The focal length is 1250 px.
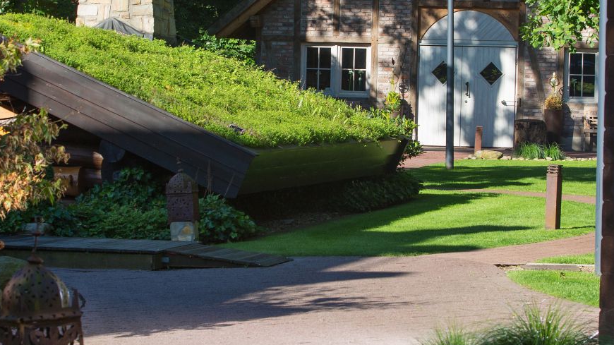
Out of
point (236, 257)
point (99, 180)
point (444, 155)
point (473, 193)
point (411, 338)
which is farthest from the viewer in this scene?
point (444, 155)

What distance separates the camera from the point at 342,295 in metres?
11.5

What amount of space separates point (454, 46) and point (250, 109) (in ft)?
45.9

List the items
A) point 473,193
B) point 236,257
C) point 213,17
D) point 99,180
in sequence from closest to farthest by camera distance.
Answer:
1. point 236,257
2. point 99,180
3. point 473,193
4. point 213,17

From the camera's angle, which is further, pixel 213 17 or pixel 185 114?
pixel 213 17

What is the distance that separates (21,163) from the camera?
31.3 ft

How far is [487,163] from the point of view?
2860 centimetres

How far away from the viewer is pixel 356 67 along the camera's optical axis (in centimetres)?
3330

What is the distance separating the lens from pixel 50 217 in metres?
15.6

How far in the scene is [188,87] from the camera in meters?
18.1

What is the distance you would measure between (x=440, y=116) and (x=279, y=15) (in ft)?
16.4

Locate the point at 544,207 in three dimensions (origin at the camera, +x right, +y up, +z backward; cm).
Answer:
(367, -53, -1937)

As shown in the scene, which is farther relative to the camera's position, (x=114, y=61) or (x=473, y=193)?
(x=473, y=193)

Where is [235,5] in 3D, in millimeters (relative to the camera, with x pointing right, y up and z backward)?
(-2045, 4772, -35689)

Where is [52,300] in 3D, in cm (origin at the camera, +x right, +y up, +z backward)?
(-109, -55, -537)

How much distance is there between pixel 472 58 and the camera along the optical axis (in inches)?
1274

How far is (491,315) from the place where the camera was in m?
10.3

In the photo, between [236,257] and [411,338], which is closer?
[411,338]

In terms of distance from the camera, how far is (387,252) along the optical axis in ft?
48.3

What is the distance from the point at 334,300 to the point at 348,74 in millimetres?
22479

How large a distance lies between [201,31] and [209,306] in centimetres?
1627

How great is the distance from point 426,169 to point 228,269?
1368 cm

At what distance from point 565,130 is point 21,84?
61.5ft
